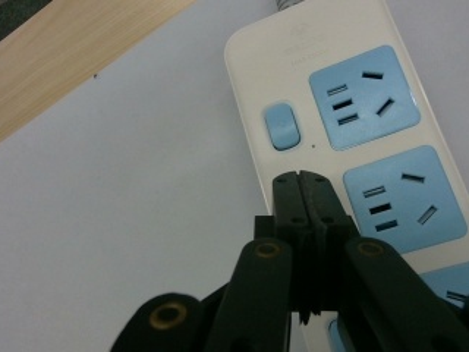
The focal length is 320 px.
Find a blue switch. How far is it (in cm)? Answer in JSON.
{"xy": [280, 119], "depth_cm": 12.7}
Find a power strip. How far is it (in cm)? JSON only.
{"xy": [337, 116], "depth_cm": 12.3}
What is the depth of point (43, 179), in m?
0.190
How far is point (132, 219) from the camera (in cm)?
17.1
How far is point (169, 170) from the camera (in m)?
0.170
